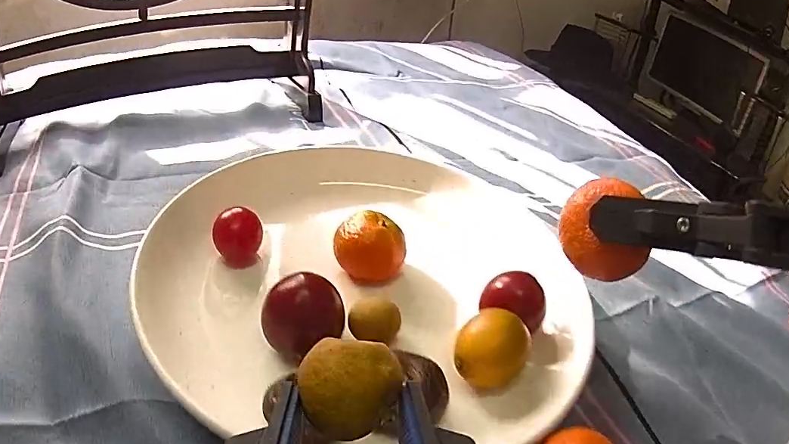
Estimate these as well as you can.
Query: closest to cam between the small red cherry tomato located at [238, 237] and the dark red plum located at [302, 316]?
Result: the dark red plum
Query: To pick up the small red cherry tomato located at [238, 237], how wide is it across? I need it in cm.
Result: 3.0 cm
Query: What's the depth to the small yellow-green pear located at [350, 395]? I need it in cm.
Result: 11.2 cm
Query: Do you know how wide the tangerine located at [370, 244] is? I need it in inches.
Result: 1.6 in
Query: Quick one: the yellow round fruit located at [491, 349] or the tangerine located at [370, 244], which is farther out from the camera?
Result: the tangerine
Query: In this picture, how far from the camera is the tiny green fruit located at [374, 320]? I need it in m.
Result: 0.226 m
